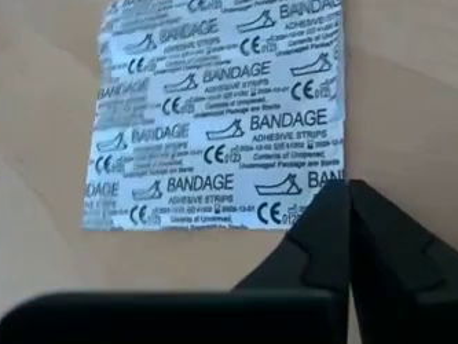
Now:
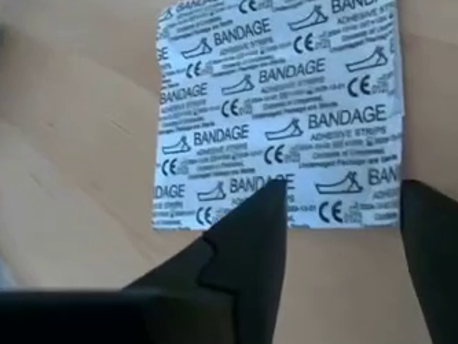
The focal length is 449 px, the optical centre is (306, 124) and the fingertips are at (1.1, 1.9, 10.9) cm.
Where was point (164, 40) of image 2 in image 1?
[107, 34]
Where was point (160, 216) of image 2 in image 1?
[91, 215]
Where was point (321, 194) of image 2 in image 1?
[260, 195]
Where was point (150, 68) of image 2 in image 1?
[95, 56]
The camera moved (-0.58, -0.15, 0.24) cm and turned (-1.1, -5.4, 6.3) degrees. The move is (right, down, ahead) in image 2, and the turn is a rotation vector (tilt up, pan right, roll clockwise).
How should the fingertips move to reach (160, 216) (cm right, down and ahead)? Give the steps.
Match in image 1: (91, 215)
Lens distortion: small
With the camera's turn undone = (91, 215) rotated by (1.1, 5.4, -6.3) degrees = (152, 223)
Shift in x = 152 - 160 = -8 px, too small to triangulate
Depth by eye ≈ 14.8 cm
Right of the camera = (x - centre x) × depth / focal length = (160 - 306) × 14.8 / 449 = -4.8 cm
Down from the camera = (y - centre y) × depth / focal length = (216 - 124) × 14.8 / 449 = 3.0 cm
From the fingertips = (right, down, depth) - fingertips = (-4.8, 3.0, 14.8) - (1.1, 1.9, 10.9) = (-5.9, 1.1, 3.9) cm
Between the fingers? no
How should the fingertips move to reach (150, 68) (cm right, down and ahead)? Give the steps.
Match in image 1: (95, 56)
Lens distortion: small, but the parallax is too slight for a reliable depth
Depth by eye ≈ 16.5 cm
Right of the camera = (x - centre x) × depth / focal length = (150 - 306) × 16.5 / 449 = -5.7 cm
Down from the camera = (y - centre y) × depth / focal length = (68 - 124) × 16.5 / 449 = -2.1 cm
From the fingertips = (right, down, depth) - fingertips = (-5.7, -2.1, 16.5) - (1.1, 1.9, 10.9) = (-6.8, -4.0, 5.6) cm
Between the fingers? no
